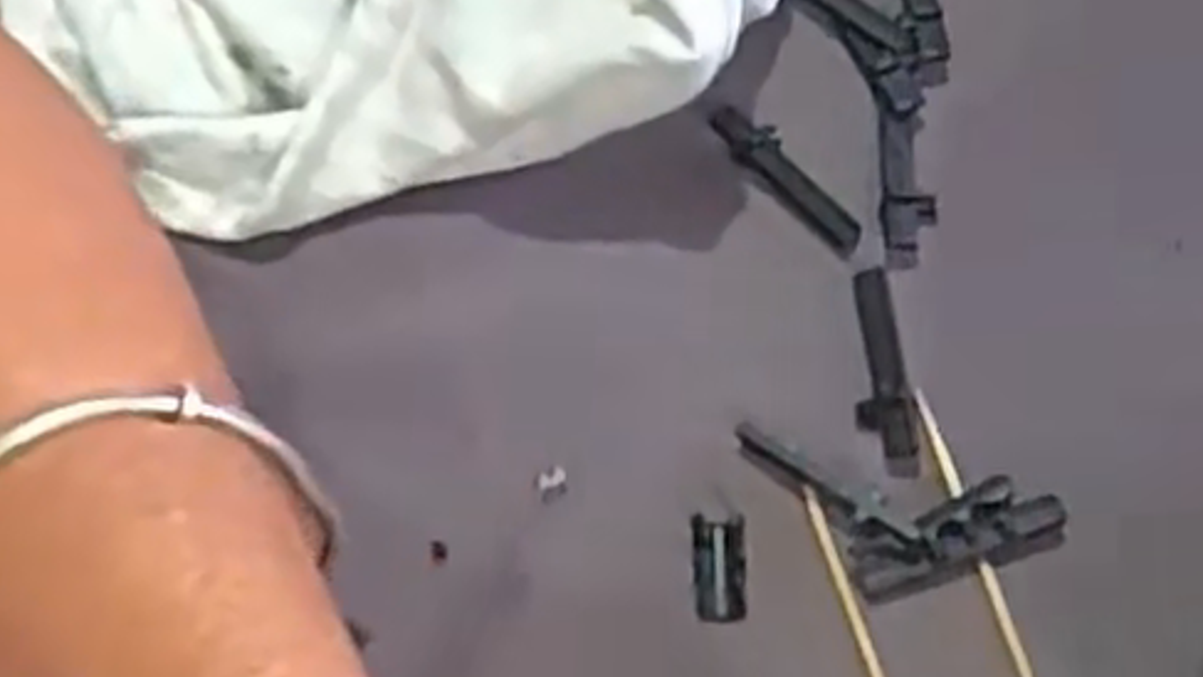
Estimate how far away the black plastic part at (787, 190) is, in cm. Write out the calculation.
Edges: (715, 107), (857, 255)
Physical size ≈ 3.8 cm
Apparent size = √((857 − 715)² + (255 − 107)²) = 205 px
Focal length ≈ 1690 px
Depth = focal length × physical size ÷ apparent size = 1690 × 3.8 ÷ 205 = 31.3 cm
